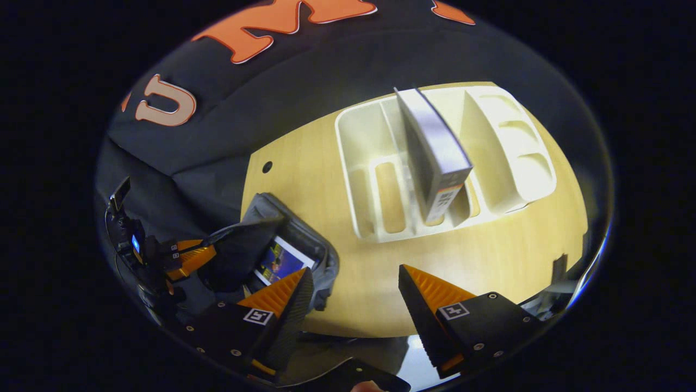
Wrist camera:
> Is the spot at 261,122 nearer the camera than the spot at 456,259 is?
no
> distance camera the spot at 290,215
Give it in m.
0.464
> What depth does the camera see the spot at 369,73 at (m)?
0.375
